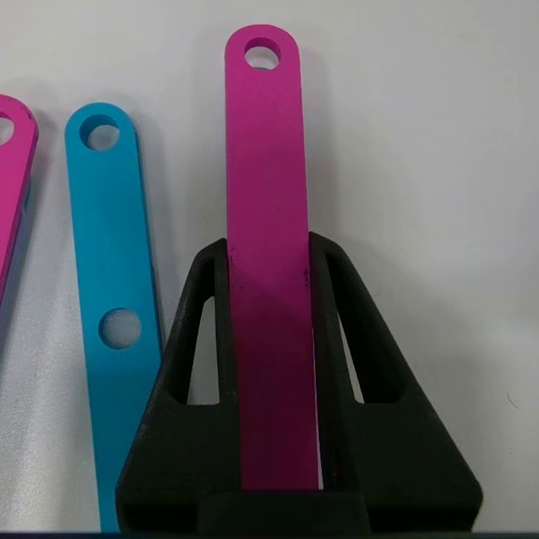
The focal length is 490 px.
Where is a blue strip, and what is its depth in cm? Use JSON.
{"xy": [110, 225], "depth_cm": 12.4}
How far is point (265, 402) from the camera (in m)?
0.116
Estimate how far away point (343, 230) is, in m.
0.131
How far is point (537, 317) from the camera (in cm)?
12.9
